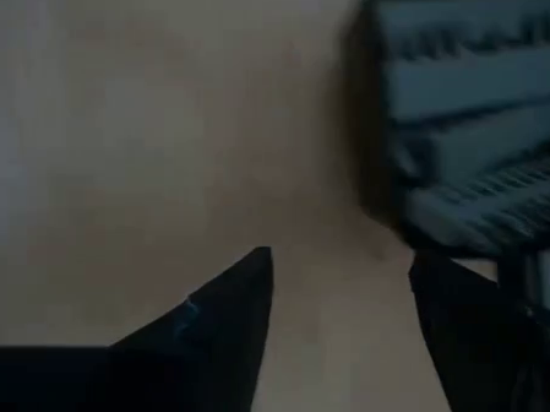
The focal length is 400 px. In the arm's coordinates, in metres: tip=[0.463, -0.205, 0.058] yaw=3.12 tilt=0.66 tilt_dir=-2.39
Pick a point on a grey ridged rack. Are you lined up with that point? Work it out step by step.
Grey ridged rack: pixel (479, 117)
Going straight down, the gripper lands at: (260, 249)
Gap right in the image: about 0.053 m
Gap up in the image: about 0.046 m
Image right, in the arm's axes = (cos(yaw), sin(yaw)) = (cos(3.12), sin(3.12)) = (-1.000, 0.022)
Image up, in the arm's axes = (-sin(yaw), cos(yaw)) = (-0.022, -1.000)
Move = gap right * image right + gap up * image up = 0.053 * (-1.000, 0.022) + 0.046 * (-0.022, -1.000) = (-0.054, -0.045) m
Target = tip + move = (0.463, -0.205) + (-0.054, -0.045) = (0.409, -0.250) m
Length of the move = sqrt((-0.054)^2 + (-0.045)^2) = 0.070 m
Lined up (within 0.02 m)? 0.070 >= 0.02, so no
